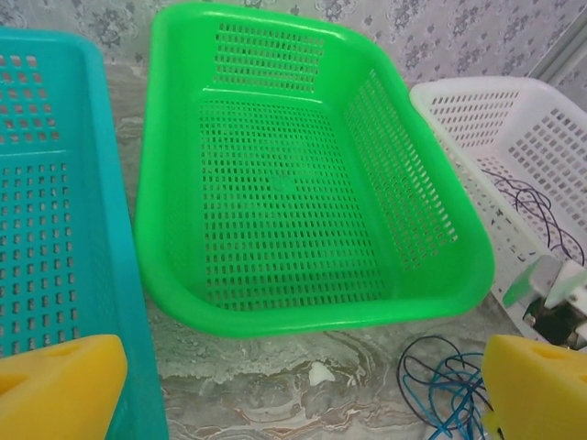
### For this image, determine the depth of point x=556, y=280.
19.4 centimeters

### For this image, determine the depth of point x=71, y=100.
31.5 centimeters

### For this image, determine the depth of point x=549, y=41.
66.3 centimeters

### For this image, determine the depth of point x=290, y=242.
35.4 centimeters

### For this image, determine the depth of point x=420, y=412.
29.3 centimeters

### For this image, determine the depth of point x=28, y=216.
30.0 centimeters

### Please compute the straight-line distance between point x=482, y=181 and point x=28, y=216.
39.4 centimeters

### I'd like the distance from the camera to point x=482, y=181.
32.0 centimeters

